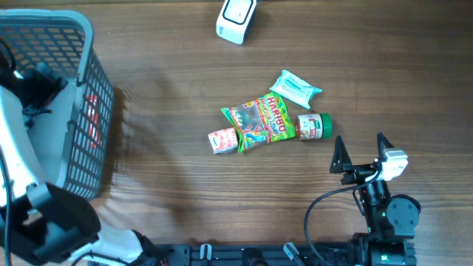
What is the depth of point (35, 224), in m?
0.454
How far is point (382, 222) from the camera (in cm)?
61.6
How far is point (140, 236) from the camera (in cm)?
71.4
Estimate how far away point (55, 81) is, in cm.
69.0
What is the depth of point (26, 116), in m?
0.662
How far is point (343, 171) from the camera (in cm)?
69.5
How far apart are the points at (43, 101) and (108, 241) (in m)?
0.316
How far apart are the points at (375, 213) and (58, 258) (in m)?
0.537
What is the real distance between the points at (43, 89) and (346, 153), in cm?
62.1
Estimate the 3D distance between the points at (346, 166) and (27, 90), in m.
0.614
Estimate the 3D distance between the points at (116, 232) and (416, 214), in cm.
53.6
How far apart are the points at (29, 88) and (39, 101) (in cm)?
4.3
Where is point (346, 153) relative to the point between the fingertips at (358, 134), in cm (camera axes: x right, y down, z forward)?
-4.3, 3.8, -4.8
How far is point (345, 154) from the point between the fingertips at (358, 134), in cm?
7.7
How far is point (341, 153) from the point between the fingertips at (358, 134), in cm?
8.0
